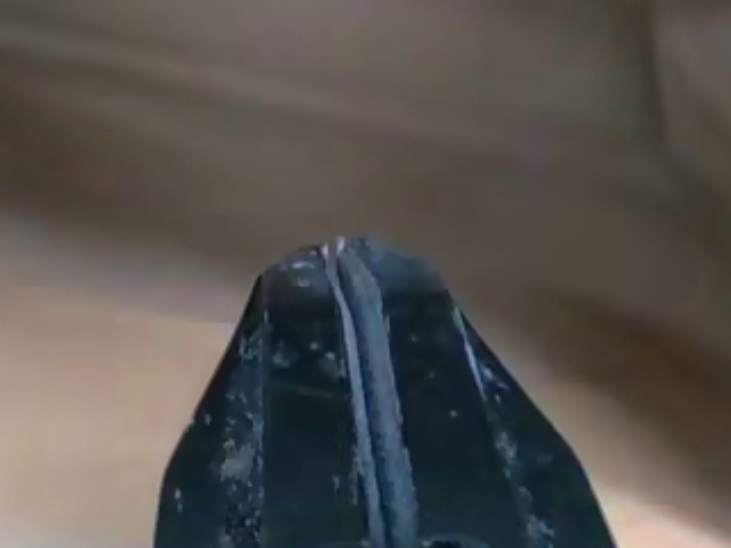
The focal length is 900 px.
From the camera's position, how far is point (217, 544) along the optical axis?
62mm

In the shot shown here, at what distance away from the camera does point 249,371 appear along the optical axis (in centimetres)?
7.4

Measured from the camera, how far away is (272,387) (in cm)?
7.1

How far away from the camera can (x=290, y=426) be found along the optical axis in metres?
0.068

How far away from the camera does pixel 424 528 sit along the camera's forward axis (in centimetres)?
6.4

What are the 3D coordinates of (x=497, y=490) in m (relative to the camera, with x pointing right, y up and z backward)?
(0.009, -0.015, -0.066)

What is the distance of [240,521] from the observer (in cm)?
6.3

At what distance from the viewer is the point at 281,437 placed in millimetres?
67

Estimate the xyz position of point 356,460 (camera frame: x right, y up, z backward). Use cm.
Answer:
(-0.1, -1.3, -6.6)

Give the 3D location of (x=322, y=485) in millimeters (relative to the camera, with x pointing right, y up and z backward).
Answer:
(-3, -15, -65)

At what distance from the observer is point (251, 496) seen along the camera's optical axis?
2.51 inches

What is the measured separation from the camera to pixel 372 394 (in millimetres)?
71
